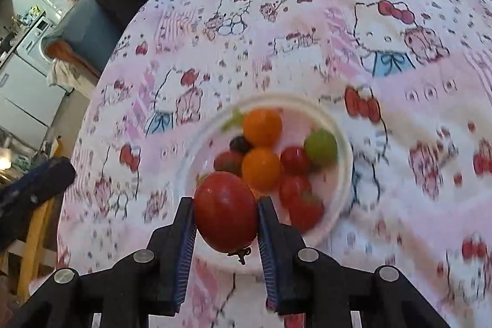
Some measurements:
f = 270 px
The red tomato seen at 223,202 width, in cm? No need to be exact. Close to 3 cm.
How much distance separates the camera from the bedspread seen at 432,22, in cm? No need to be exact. Estimated at 23 cm.
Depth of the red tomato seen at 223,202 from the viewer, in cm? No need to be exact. About 11 cm.
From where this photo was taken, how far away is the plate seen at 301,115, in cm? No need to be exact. 28 cm, roughly.
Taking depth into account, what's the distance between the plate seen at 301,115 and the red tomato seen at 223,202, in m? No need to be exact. Somewhere around 0.20 m.
